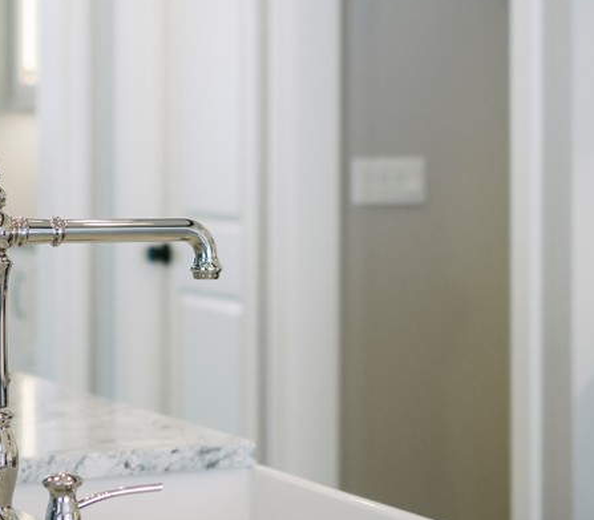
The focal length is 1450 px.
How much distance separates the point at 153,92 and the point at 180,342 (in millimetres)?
713

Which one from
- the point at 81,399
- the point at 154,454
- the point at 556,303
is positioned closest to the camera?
the point at 154,454

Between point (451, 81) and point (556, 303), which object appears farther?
point (451, 81)

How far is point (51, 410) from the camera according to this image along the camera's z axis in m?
1.87

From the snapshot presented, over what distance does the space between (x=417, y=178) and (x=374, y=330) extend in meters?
0.41

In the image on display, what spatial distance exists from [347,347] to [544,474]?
2.86 ft

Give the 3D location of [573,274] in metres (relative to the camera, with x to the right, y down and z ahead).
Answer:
(0.54, 0.03, 2.88)

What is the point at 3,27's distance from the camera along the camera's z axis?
5489 millimetres

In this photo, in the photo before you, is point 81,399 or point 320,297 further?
point 320,297

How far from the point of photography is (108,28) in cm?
410

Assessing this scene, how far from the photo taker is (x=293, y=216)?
11.6 ft

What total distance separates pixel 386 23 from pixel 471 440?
1122 millimetres

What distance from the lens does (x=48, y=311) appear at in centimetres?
417

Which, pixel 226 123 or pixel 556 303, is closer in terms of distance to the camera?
pixel 556 303

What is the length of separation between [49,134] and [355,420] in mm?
1216

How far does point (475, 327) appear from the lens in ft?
12.7

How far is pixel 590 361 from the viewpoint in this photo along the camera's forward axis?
290cm

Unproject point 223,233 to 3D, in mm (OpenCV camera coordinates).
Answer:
(-191, -69, 3792)

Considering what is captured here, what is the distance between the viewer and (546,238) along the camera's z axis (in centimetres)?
293

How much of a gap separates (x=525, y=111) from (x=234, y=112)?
1056 millimetres

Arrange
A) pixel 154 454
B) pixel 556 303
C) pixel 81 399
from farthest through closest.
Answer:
pixel 556 303 → pixel 81 399 → pixel 154 454

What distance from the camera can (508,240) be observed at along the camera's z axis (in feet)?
12.8

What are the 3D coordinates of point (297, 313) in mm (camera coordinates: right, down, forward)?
(0, 129, 3542)
